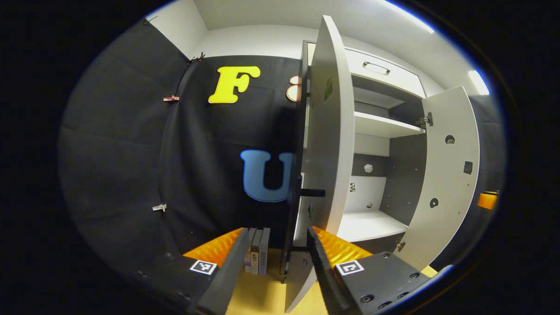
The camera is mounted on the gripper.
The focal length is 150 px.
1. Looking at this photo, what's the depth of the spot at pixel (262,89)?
29.8 inches
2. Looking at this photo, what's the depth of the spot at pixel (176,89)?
24.4 inches
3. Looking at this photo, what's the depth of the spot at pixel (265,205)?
31.0 inches
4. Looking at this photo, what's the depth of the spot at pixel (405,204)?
17.3 inches
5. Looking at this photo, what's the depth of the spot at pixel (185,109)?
26.5 inches
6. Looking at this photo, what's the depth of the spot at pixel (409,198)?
16.8 inches
